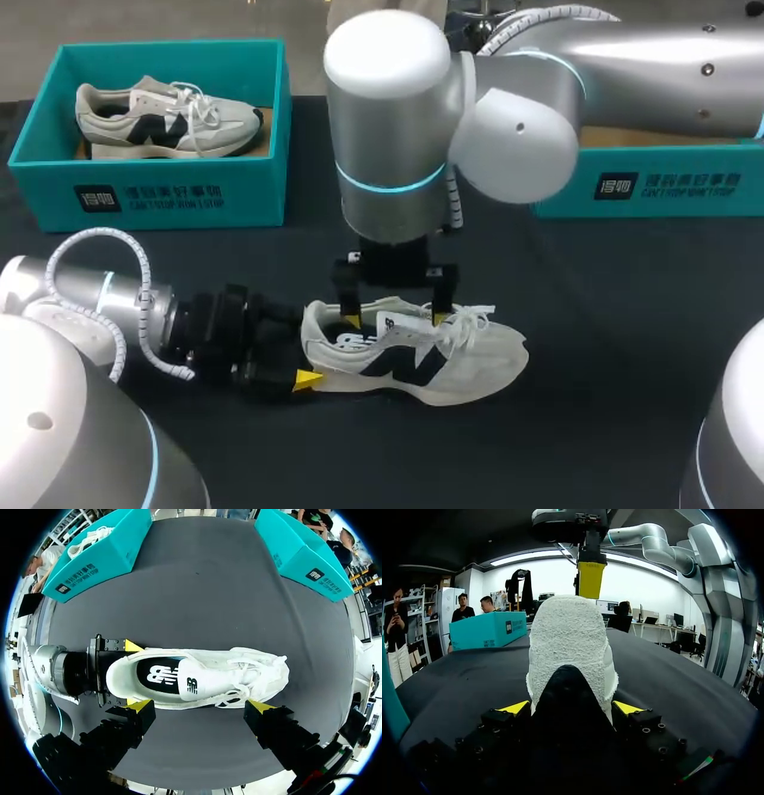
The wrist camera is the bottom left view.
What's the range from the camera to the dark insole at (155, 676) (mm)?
Approximately 190 millimeters.
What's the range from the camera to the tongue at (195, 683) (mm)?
Approximately 153 millimeters.
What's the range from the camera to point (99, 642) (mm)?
Approximately 164 millimeters.
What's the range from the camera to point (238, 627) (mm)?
Approximately 238 millimeters.
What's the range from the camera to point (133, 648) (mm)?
Approximately 189 millimeters.
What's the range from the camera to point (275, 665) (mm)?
Approximately 175 millimeters.
